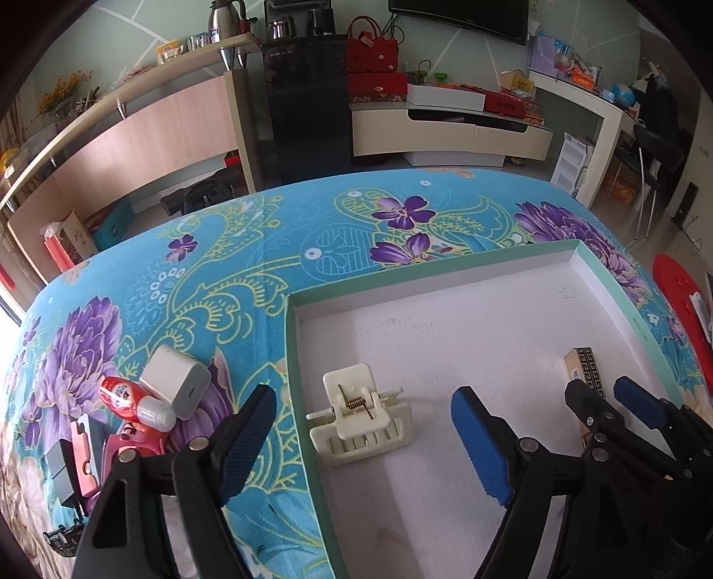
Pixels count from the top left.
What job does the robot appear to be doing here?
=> Handling small objects on a table
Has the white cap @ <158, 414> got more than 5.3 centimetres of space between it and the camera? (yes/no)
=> yes
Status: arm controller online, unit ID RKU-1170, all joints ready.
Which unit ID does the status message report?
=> RKU-1170
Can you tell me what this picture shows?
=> Dark gripper fingers reach over a table with a bright patterned cover, where a shallow white tray holds a cream plastic piece with a spring and assorted small items lie to the left, with a living space behind.
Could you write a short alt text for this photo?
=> Black robotic grippers hover over a tray and small items on a colorful tabletop in a home.
